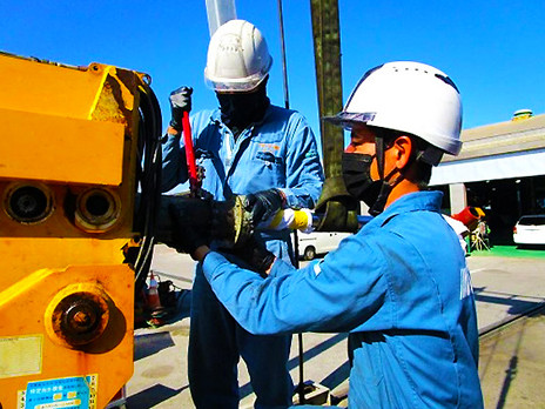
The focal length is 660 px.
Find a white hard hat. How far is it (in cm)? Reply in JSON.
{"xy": [408, 105], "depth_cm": 145.4}
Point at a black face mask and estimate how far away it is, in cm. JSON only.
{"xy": [361, 178], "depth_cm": 150.7}
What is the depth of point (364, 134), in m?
1.513
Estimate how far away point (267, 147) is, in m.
1.960
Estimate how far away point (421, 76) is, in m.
1.479
